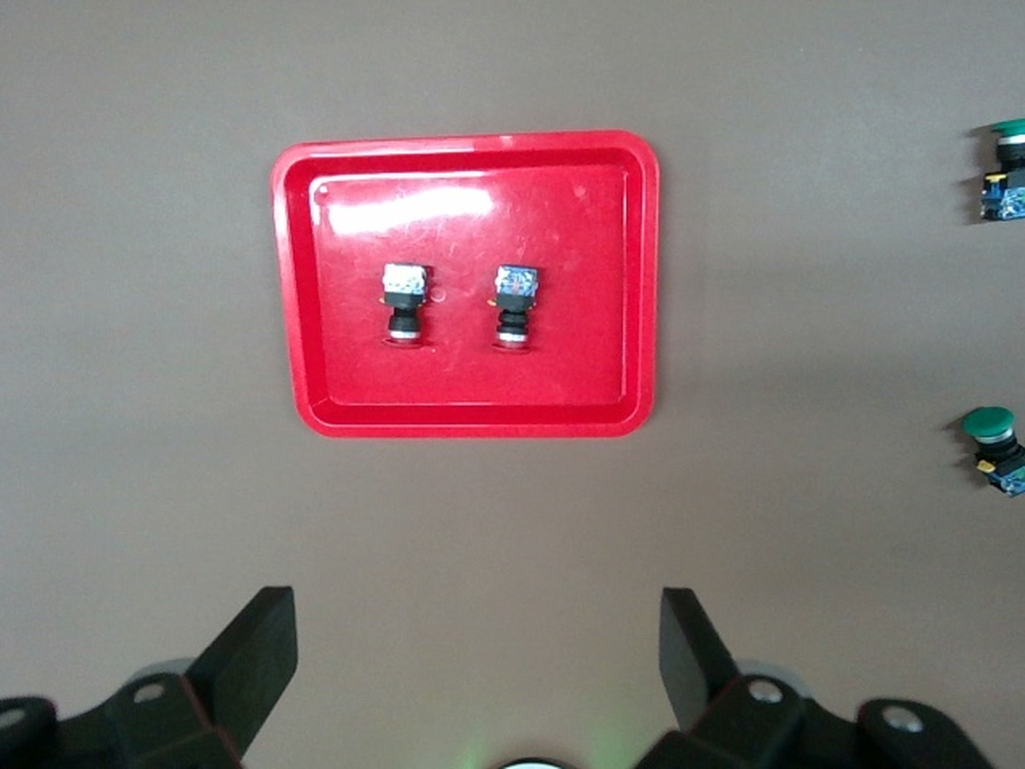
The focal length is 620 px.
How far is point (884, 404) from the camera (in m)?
0.58
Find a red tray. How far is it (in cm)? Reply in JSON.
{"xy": [564, 204], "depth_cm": 55.2}
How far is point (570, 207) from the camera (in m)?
0.55
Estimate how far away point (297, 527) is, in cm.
65.0
